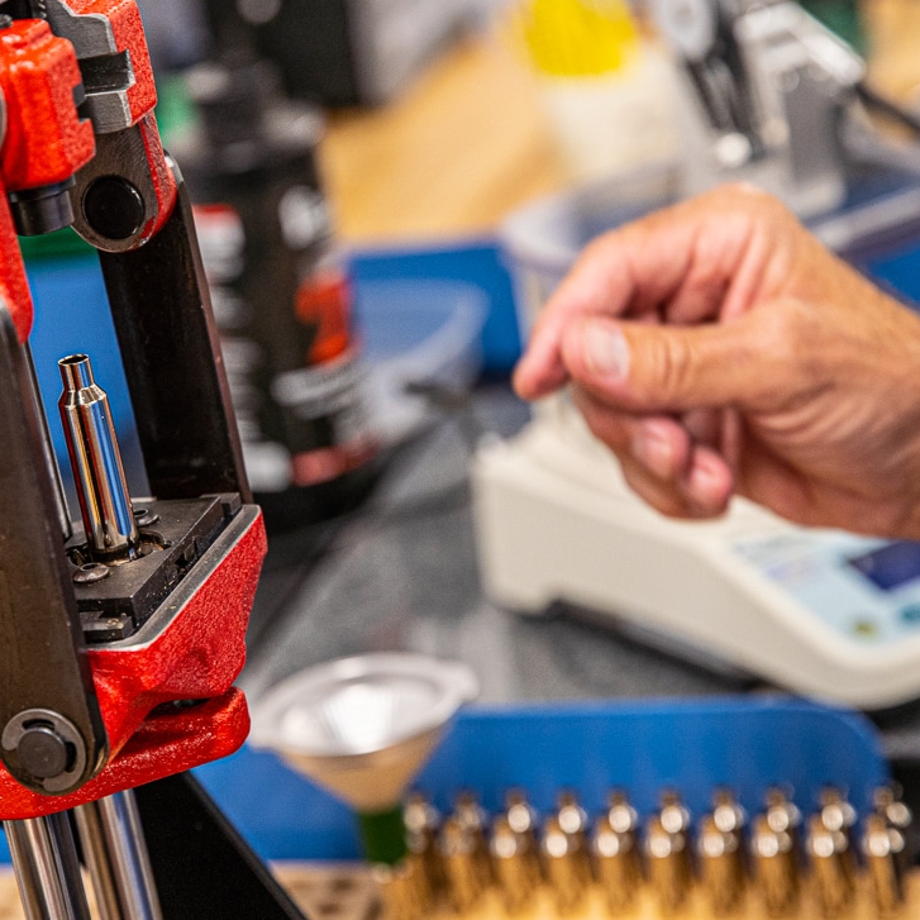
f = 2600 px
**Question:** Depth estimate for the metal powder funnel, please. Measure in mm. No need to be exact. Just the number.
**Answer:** 892

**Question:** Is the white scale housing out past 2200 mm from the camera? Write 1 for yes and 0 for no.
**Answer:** 0

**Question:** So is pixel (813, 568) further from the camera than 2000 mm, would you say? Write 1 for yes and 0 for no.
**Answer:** 0

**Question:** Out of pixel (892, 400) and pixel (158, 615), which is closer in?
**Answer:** pixel (158, 615)

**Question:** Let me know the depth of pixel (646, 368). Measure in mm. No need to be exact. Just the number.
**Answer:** 882

